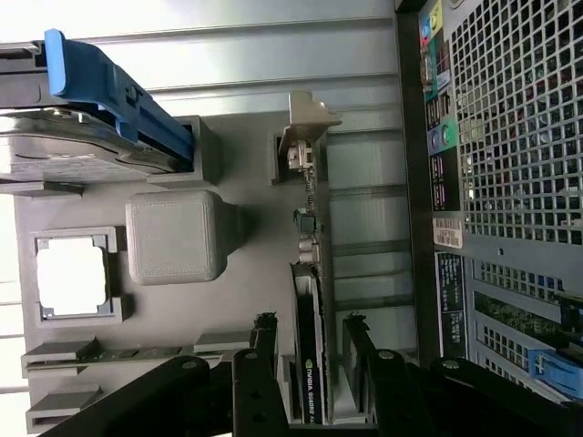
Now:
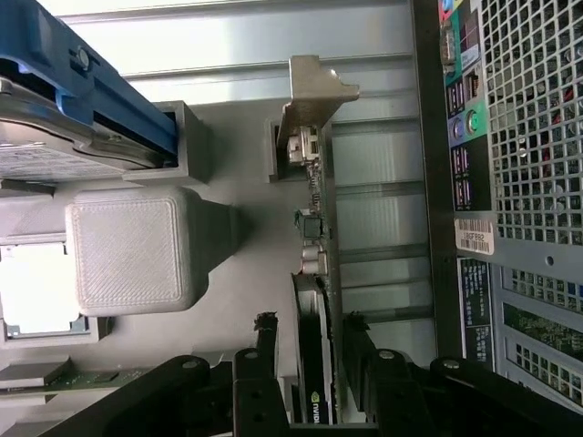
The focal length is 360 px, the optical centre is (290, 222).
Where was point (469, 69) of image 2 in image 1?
[443, 90]
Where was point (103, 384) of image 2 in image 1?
[126, 358]
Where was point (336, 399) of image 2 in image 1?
[326, 366]
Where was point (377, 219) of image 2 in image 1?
[366, 218]
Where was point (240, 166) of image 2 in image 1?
[246, 170]
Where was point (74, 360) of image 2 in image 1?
[99, 340]
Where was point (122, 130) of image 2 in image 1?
[154, 144]
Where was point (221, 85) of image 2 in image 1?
[228, 98]
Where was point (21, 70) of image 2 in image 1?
[99, 108]
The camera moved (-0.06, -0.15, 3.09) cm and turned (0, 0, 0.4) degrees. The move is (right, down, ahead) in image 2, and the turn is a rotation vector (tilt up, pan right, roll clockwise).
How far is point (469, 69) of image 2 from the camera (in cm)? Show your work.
In image 1: (443, 90)
Lens distortion: small
Without the rotation = (443, 90) rotated by (0, 0, -0.4) degrees = (442, 89)
Parallax in x = 442 - 469 = -27 px
Pixels from centre = 442 - 290 = 152 px
Depth = (focal length * move right - pixels from centre * move ahead) / parallax = (360 * (-0.06) - 152 * 3.09) / (-27) = (-21.6 - 469.68) / (-27) = -491.28 / (-27) = 18.2 cm
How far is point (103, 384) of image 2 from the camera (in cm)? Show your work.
In image 1: (126, 358)
Lens distortion: small
Without the rotation = (126, 358) rotated by (0, 0, -0.4) degrees = (127, 359)
Parallax in y = 359 - 384 = -25 px
Pixels from centre = 359 - 222 = 137 px
Depth = (focal length * move down - pixels from centre * move ahead) / parallax = (360 * (-0.15) - 137 * 3.09) / (-25) = (-54 - 423.33) / (-25) = -477.33 / (-25) = 19.1 cm
